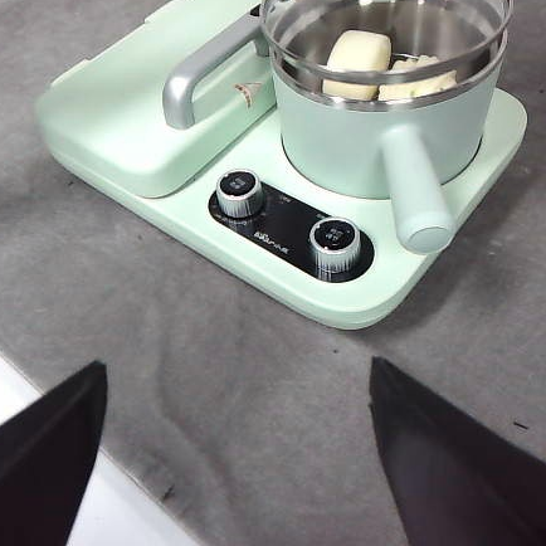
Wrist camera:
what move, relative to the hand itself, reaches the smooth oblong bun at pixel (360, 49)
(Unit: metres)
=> Move the gripper 0.085 m right, 0.054 m up and 0.305 m forward.
